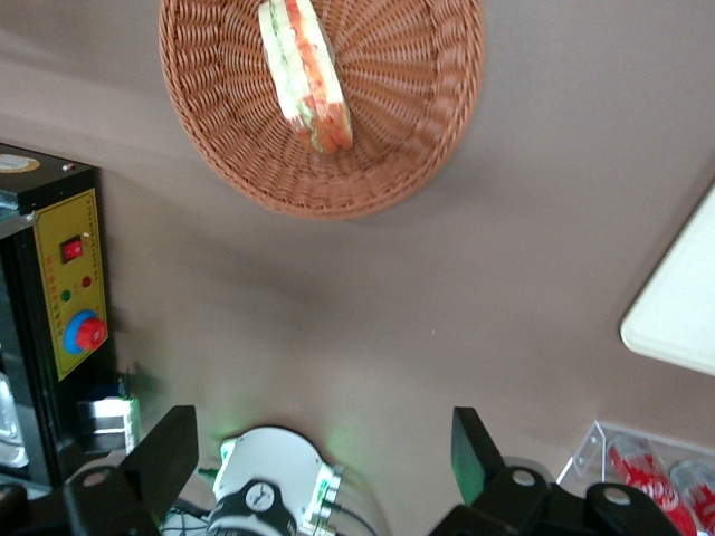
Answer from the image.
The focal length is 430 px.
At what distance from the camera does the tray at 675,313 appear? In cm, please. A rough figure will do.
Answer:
Depth: 51 cm.
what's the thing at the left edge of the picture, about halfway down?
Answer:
it's a black machine with a yellow control panel that has a red switch and a big red button.
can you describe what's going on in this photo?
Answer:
a robot's gripper is hovering over a plain greyish-beige surface, with its two black fingers showing along the bottom. around the surface are a round wicker basket holding a wrapped sandwich, a black machine with a yellow panel, a white device with a small dial, and some red cans in a clear holder. part of a flat white object also pokes in from the right.
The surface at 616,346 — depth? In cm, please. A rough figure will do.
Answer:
The depth is 54 cm.
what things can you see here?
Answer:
there's a wicker basket, a sandwich, a black machine with a yellow panel, a white device with a dial, red cans in a clear holder, a flat white object and black gripper fingers.
